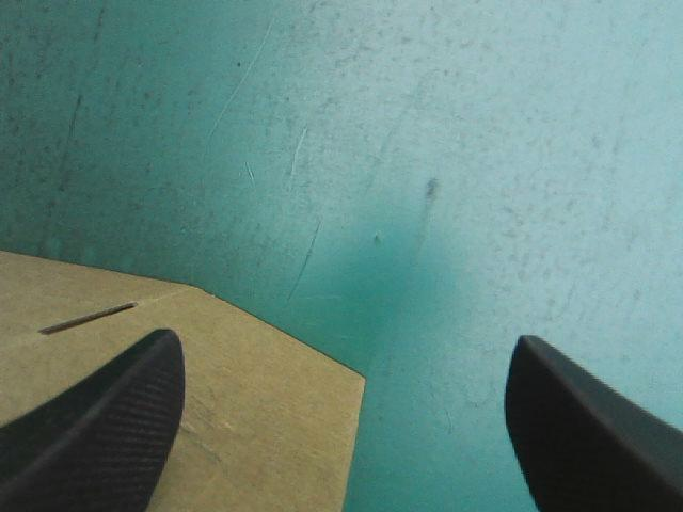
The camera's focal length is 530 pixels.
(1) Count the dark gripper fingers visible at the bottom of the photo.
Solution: Two
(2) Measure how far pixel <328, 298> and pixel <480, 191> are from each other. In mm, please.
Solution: 95 mm
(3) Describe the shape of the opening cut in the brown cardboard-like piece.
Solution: It is a long, narrow slit.
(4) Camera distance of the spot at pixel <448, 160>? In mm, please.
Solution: 266 mm
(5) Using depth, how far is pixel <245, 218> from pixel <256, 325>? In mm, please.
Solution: 56 mm
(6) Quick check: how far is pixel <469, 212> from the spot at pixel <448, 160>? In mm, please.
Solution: 28 mm
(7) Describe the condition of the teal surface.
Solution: It is scratched and marked with small scuffs.
